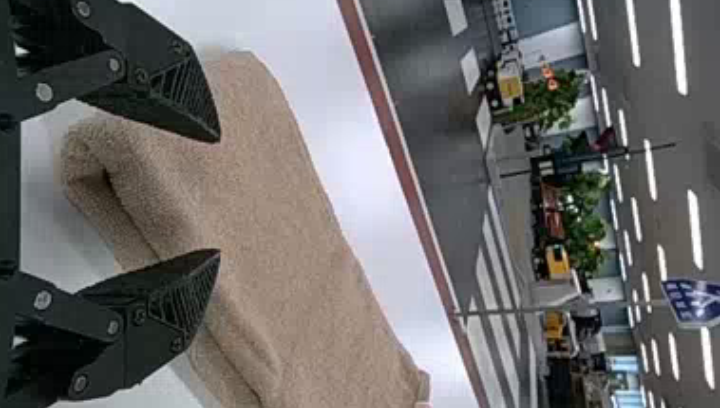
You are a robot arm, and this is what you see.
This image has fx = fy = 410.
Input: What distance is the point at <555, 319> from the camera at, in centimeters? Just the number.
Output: 843.7
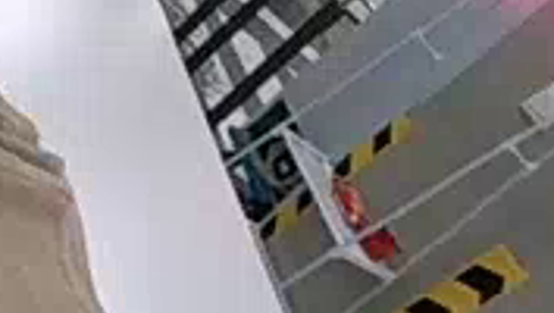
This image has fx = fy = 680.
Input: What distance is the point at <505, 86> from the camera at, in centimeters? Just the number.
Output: 237.4
